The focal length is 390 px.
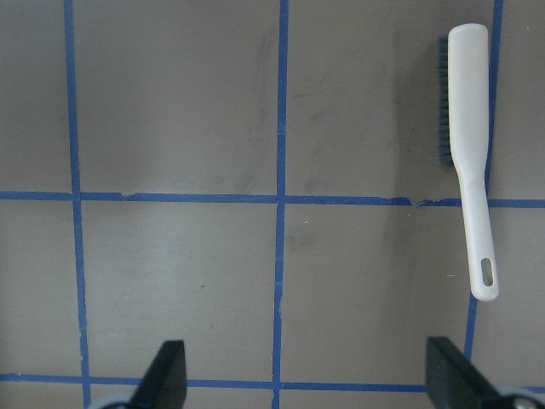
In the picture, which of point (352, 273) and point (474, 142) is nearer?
point (474, 142)

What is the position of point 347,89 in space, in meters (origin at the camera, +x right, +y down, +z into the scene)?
(0.080, -0.128, 0.450)

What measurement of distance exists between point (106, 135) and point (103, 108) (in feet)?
0.10

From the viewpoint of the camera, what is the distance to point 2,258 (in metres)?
0.49

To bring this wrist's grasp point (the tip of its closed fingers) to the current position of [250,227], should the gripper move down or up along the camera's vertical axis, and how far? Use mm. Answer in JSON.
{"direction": "up", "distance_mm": 30}

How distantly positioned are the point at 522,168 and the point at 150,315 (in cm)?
48.4

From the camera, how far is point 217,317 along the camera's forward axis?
19.41 inches

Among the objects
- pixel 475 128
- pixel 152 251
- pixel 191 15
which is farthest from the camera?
pixel 152 251

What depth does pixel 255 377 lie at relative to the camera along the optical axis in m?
0.50

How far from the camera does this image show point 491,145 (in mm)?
456

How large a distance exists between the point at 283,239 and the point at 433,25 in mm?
296

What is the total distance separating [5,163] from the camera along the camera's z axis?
47.0cm

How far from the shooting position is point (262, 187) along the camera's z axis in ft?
1.54

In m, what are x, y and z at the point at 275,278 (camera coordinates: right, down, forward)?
(-0.003, 0.094, 0.484)

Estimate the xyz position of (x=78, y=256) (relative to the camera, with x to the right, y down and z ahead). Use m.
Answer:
(-0.246, 0.068, 0.486)

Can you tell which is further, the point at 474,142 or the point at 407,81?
the point at 407,81

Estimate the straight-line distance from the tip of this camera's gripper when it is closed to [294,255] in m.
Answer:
0.32

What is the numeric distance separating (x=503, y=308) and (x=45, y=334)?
57.7 cm

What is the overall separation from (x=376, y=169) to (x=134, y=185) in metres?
0.29

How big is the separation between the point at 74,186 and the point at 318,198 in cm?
29.3

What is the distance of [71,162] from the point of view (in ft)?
1.54

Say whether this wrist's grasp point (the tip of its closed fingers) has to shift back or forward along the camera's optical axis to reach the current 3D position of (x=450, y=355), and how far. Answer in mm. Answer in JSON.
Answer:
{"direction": "back", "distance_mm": 31}

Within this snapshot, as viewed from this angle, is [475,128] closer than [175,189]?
Yes

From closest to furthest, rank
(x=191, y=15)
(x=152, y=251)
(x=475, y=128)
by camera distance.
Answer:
(x=475, y=128) → (x=191, y=15) → (x=152, y=251)

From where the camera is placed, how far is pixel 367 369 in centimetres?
49.9

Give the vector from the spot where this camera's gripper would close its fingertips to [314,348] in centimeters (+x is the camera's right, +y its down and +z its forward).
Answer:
(3.6, 12.4, 33.6)

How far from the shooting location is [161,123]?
0.46 meters
